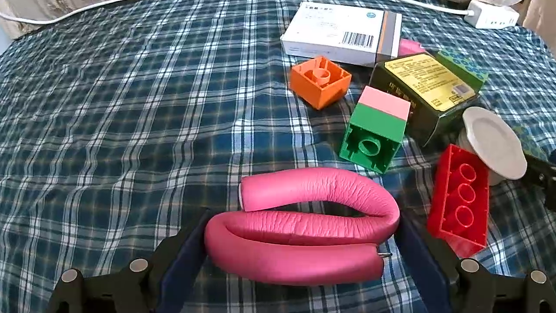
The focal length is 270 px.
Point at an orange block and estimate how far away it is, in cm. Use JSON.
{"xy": [318, 80], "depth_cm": 18.6}
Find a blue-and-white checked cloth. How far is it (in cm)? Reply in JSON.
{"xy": [119, 119], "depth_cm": 17.3}
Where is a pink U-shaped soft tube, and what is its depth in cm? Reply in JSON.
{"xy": [257, 243], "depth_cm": 9.1}
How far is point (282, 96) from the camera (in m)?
0.198
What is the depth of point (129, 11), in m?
0.312
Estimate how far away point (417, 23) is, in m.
0.327
